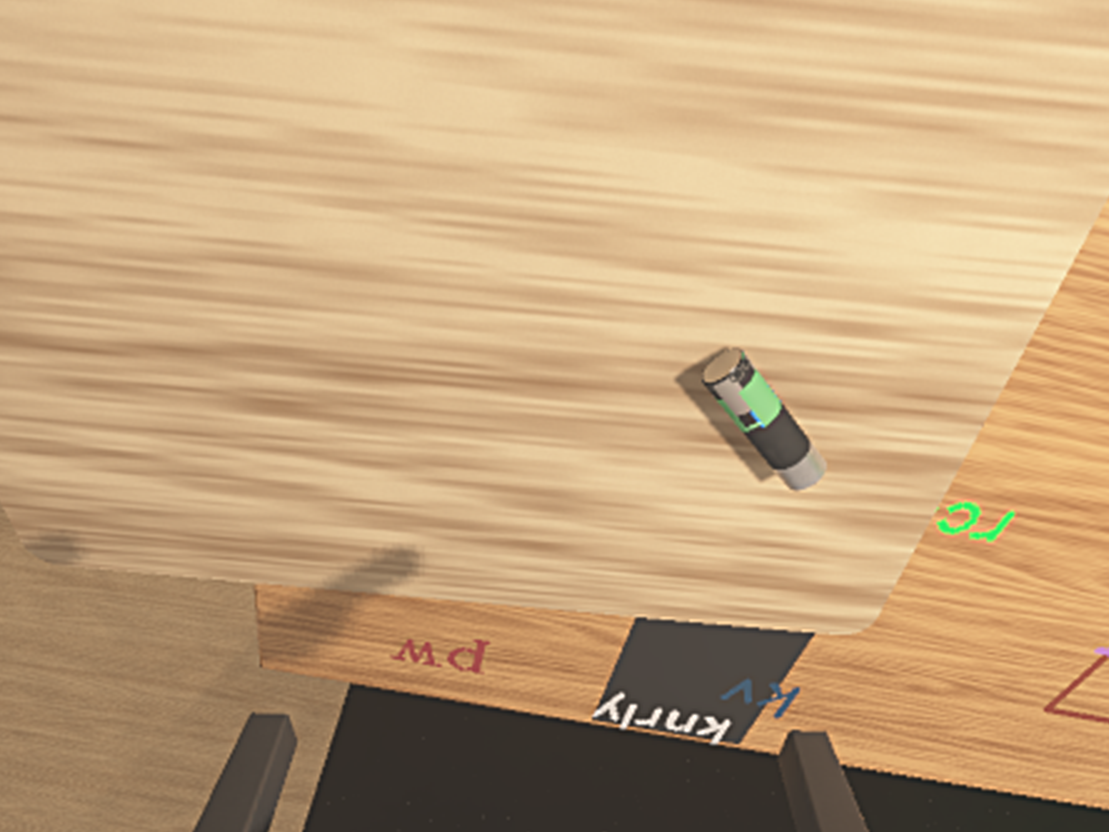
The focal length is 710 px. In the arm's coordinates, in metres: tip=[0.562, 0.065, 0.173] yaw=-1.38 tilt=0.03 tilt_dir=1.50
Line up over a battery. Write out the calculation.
Battery: pixel (763, 418)
Going straight down, the gripper lands at: (559, 403)
Error right in the picture ≈ 0.060 m
Error up in the picture ≈ 0.006 m (measured parallel to the ground, though from here the point appears below the landing spot)
Picture right, in the arm's axes = (cos(yaw), sin(yaw)) = (cos(-1.38), sin(-1.38)) = (0.190, -0.982)
Picture up, in the arm's axes = (-sin(yaw), cos(yaw)) = (0.982, 0.190)
Move = error right × picture right + error up × picture up = 0.060 × (0.190, -0.982) + 0.006 × (0.982, 0.190) = (0.017, -0.058) m
Target = tip + move = (0.562, 0.065) + (0.017, -0.058) = (0.579, 0.007) m
Length of the move = √(0.017² + (-0.058)²) = 0.060 m
Lined up to begin with (within 0.02 m)? 0.060 ≥ 0.02, so no
